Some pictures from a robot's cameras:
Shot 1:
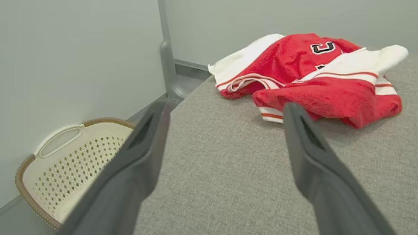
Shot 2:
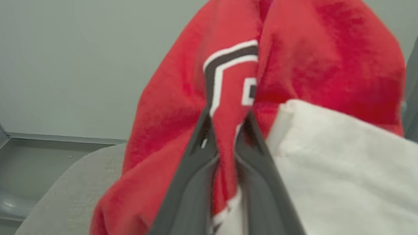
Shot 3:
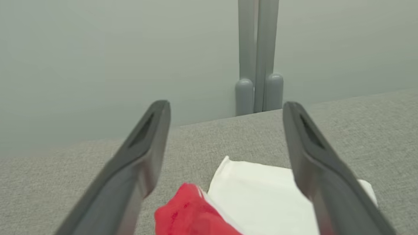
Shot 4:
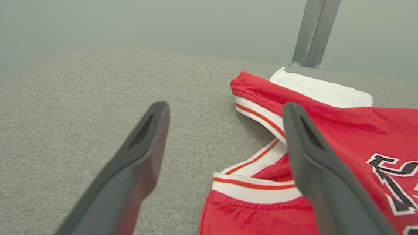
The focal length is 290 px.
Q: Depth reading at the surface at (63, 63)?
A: Close to 392 millimeters.
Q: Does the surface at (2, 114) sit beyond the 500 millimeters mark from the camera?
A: No
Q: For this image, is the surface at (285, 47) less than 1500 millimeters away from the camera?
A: Yes
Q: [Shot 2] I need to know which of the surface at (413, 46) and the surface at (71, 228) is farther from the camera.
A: The surface at (413, 46), it's more distant.
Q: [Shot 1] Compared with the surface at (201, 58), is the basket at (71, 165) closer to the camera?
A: Yes
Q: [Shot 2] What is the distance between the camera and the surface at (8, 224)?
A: I'd estimate 596 millimeters.
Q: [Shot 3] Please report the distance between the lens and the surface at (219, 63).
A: Roughly 571 millimeters.
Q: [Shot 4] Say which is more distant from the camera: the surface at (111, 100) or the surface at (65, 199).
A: That's the surface at (111, 100).
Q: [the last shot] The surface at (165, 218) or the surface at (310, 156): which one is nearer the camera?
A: The surface at (310, 156) is in front.
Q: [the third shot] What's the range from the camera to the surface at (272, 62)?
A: Close to 592 millimeters.
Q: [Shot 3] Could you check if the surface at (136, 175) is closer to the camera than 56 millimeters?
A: No
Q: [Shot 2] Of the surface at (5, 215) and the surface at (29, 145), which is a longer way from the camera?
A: The surface at (29, 145) is the farther one.
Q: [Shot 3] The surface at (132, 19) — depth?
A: Looks like 488 millimeters.
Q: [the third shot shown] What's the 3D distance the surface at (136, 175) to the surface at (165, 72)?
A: About 503 millimeters.
